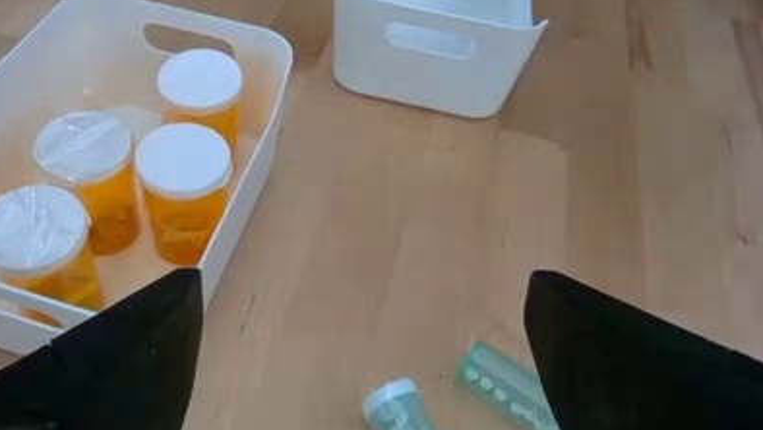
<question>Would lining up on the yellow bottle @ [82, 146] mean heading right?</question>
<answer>No.</answer>
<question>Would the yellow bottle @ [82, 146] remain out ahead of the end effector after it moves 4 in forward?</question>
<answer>Yes.</answer>
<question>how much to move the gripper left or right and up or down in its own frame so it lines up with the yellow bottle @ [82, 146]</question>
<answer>Left: 4.7 in / down: 0.9 in.</answer>
